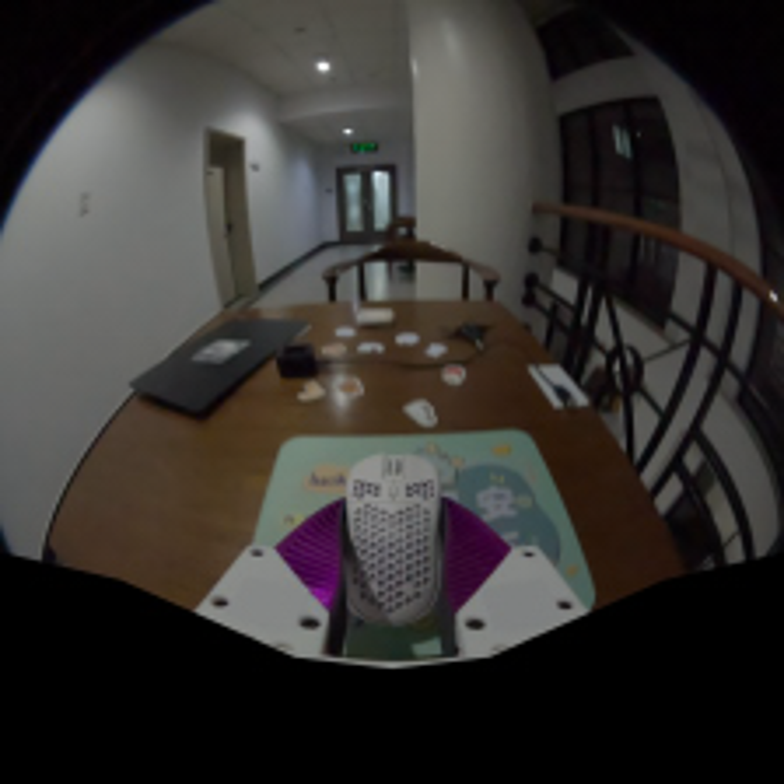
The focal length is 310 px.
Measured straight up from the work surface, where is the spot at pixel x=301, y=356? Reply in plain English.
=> Its height is 2.9 centimetres.
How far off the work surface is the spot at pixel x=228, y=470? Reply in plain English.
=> Its height is 0.0 centimetres.
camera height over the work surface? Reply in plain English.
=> The camera is at 21.8 centimetres.
